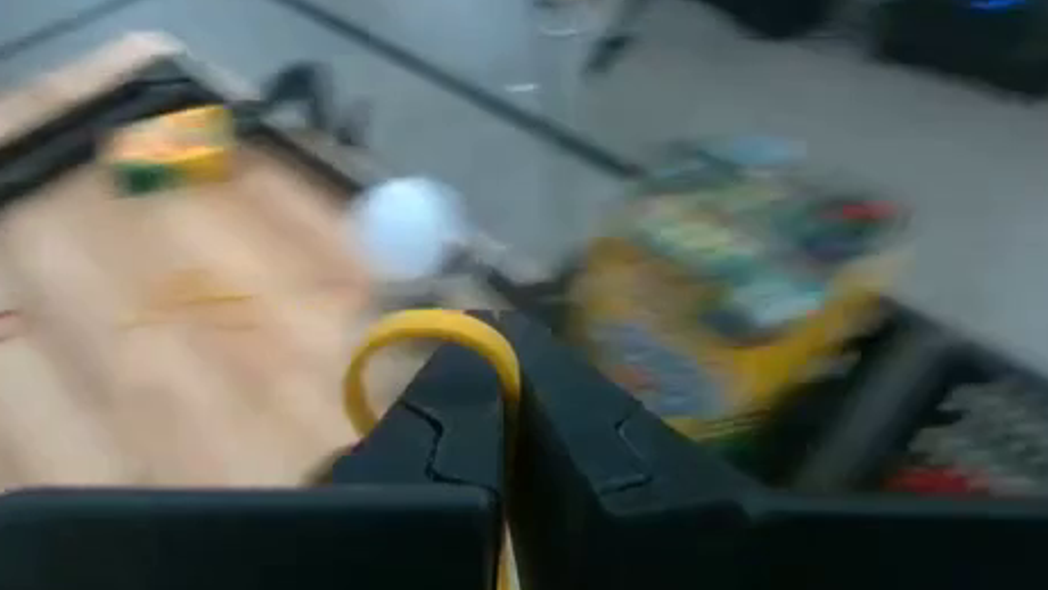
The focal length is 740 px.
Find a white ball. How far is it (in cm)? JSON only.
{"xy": [408, 224], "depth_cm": 40.5}
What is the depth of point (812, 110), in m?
1.996
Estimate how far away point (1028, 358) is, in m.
1.402
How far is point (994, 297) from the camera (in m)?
1.508
